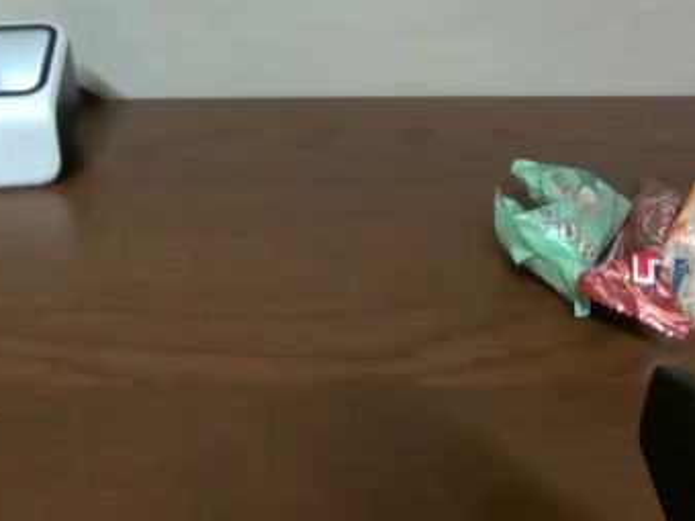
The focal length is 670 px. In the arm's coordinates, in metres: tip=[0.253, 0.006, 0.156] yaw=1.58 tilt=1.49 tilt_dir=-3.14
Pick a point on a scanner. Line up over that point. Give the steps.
Scanner: at (5, 105)
Where the gripper would land: below the image
Error right in the image: about -0.196 m
Error up in the image: about 0.357 m
Image right, in the arm's axes = (cos(yaw), sin(yaw)) = (cos(1.58), sin(1.58)) = (-0.009, 1.000)
Image up, in the arm's axes = (-sin(yaw), cos(yaw)) = (-1.000, -0.009)
Move = error right * image right + error up * image up = -0.196 * (-0.009, 1.000) + 0.357 * (-1.000, -0.009) = (-0.355, -0.199) m
Goal = tip + move = (0.253, 0.006) + (-0.355, -0.199) = (-0.102, -0.193) m
Distance to move = sqrt((-0.355)^2 + (-0.199)^2) = 0.407 m
Lined up already (within 0.02 m)? 0.407 >= 0.02, so no
